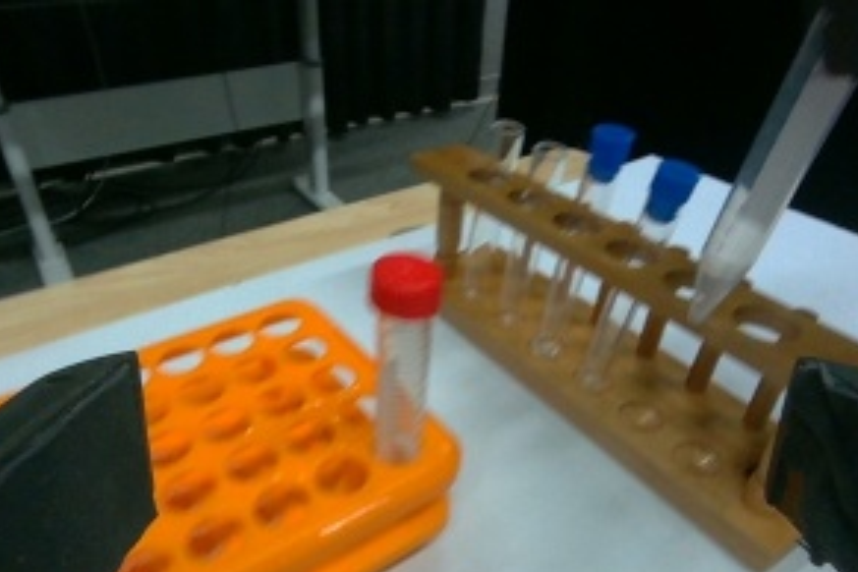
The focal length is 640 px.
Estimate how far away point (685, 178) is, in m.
0.235
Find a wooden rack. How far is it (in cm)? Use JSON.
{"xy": [682, 431], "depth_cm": 27.9}
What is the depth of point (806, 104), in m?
0.165
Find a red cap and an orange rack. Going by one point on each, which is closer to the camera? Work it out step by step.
Red cap: pixel (405, 272), depth ≈ 17.9 cm
Orange rack: pixel (290, 517), depth ≈ 20.3 cm
Depths: 17.9 < 20.3
Answer: red cap
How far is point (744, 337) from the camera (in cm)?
21.7
